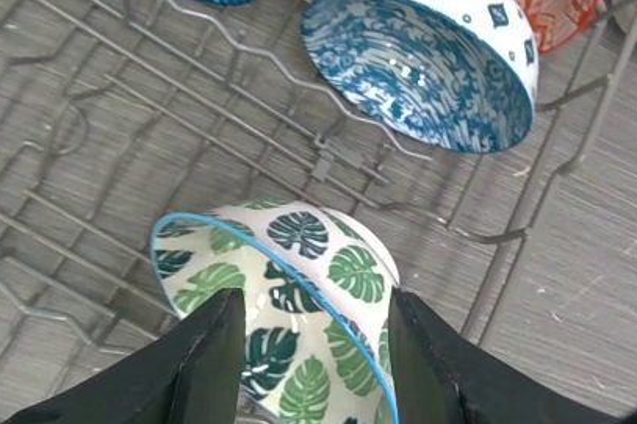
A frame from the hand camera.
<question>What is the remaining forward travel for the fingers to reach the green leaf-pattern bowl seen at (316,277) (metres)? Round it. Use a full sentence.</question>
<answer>Along where the gripper points, the separation between its tips and the green leaf-pattern bowl seen at (316,277) is 0.03 metres.</answer>
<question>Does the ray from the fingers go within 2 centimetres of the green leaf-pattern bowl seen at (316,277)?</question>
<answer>no</answer>
